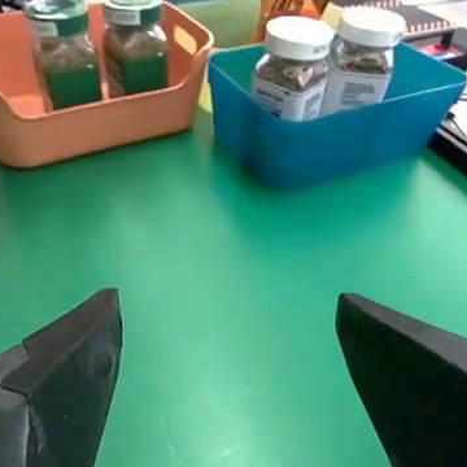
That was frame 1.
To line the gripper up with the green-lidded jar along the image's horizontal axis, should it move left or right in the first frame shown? left
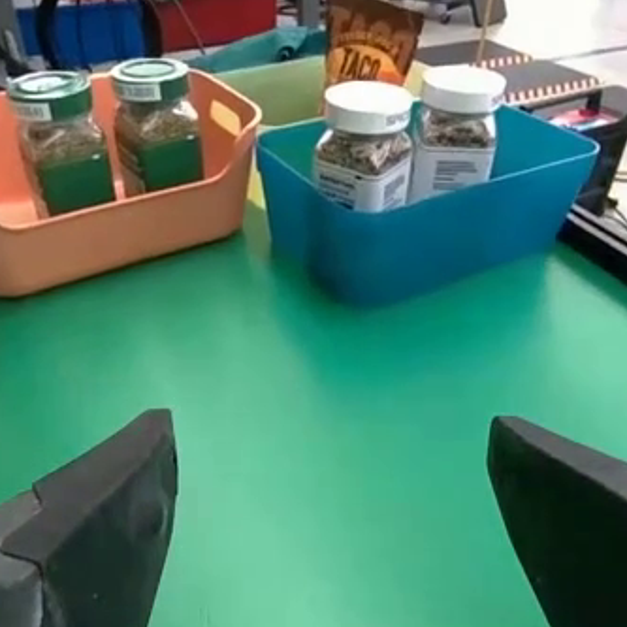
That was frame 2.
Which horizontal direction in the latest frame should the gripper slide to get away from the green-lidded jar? right
